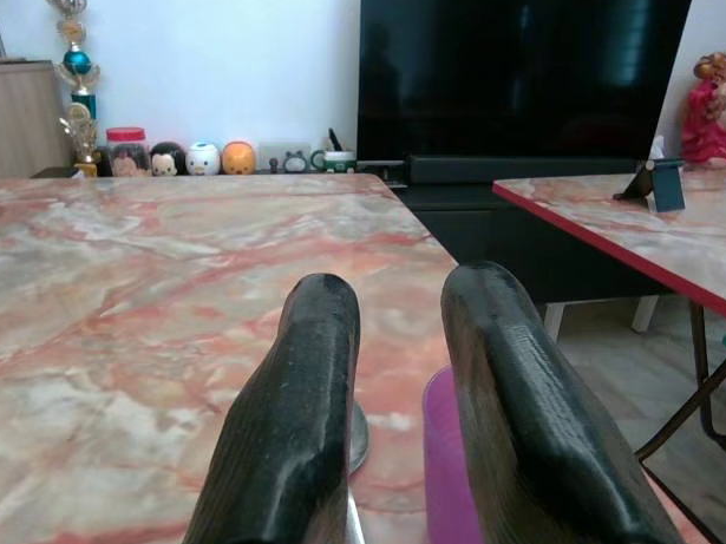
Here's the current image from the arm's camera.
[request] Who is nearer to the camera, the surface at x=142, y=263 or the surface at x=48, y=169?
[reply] the surface at x=142, y=263
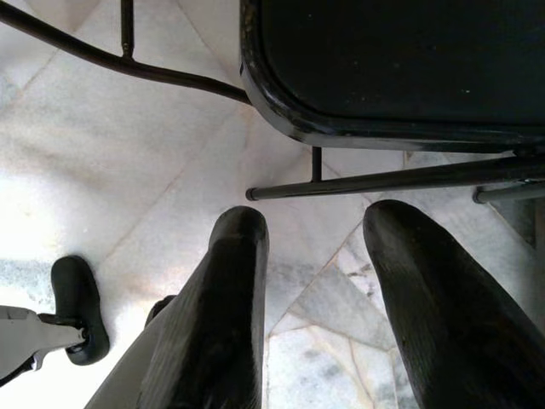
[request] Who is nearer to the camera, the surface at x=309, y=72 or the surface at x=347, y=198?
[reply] the surface at x=309, y=72
